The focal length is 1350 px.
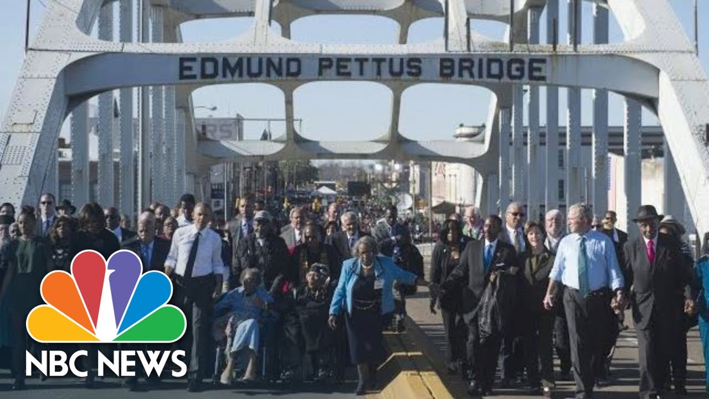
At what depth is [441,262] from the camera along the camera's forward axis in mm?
13586

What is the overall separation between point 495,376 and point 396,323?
207 centimetres

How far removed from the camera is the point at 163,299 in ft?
42.3

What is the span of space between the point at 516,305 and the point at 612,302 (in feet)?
3.31

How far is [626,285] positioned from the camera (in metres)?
12.1

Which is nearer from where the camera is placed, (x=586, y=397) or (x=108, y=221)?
(x=586, y=397)

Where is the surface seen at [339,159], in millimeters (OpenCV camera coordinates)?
(-542, -1430, 48188)

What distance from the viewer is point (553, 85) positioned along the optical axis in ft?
72.5

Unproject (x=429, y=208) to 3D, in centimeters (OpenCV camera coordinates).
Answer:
(335, 41, 6044)

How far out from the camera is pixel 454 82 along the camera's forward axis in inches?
877

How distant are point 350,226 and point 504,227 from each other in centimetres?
265

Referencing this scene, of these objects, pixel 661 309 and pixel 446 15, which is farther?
pixel 446 15

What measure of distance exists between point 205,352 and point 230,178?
188ft

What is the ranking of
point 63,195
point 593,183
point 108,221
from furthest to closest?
point 63,195
point 593,183
point 108,221

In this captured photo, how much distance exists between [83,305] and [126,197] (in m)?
16.8

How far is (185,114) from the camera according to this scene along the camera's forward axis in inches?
1736

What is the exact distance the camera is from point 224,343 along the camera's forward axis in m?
13.0

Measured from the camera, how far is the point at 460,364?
43.4ft

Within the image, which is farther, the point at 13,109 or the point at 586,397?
the point at 13,109

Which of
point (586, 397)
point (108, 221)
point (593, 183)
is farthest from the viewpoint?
point (593, 183)

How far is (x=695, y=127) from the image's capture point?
19.5 m

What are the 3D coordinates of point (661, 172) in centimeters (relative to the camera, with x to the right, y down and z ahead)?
(1009, -90, 4447)

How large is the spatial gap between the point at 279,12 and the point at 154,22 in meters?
5.88
